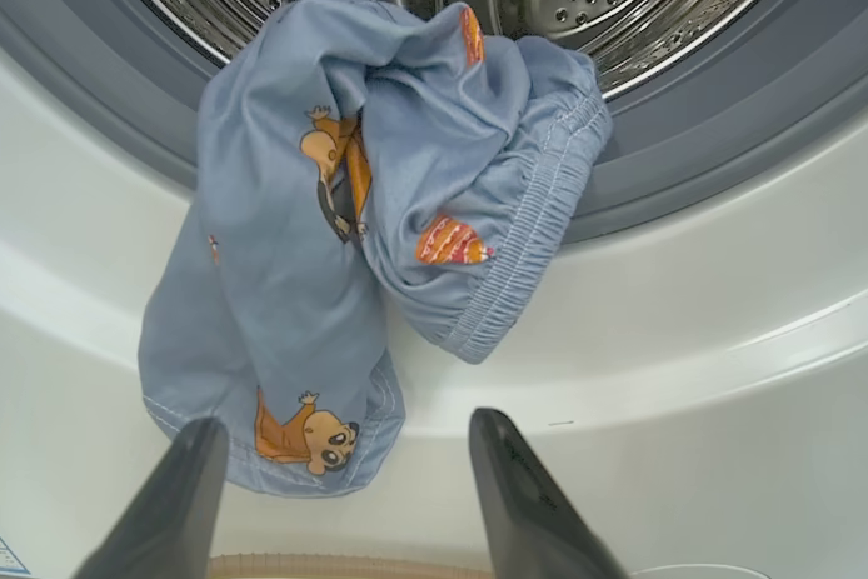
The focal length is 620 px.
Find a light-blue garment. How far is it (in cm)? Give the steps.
Pixel: (480, 108)
Endpoints: (199, 172), (515, 318)
Span in pixels = √((515 − 199)² + (318 − 172)²) = 348 px
Actual span ≈ 10.2 cm
Depth = focal length × actual span / span in pixels = 620 × 10.2 / 348 = 18.2 cm
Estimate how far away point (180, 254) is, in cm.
19.9
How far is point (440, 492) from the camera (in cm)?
29.4
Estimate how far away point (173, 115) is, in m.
0.206
